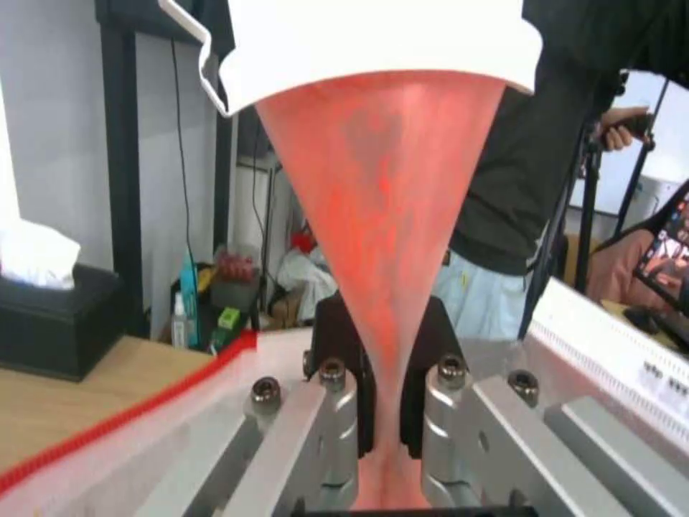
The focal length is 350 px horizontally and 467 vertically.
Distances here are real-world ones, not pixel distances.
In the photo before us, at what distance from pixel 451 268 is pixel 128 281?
0.752 metres

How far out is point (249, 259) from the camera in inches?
48.24

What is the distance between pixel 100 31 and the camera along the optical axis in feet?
2.021

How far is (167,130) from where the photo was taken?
3.165 feet

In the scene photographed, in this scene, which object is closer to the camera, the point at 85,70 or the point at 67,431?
the point at 67,431

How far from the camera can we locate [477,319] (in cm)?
89.4

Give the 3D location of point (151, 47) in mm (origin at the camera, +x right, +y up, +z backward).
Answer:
(-477, 396, -852)

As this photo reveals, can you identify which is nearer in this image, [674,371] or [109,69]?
[674,371]

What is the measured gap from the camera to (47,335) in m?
0.531

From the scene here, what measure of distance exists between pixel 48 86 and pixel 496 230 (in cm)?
92.4

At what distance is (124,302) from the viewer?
0.640 meters

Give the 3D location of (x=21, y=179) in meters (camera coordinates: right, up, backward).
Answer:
(-0.561, 0.107, -0.601)

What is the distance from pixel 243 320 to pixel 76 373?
0.593 metres

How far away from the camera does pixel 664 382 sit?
0.197 m

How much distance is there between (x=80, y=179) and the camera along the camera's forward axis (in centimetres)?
70.3

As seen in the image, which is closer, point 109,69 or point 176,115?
point 109,69

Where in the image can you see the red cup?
(387, 216)

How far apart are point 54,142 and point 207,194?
59.0cm
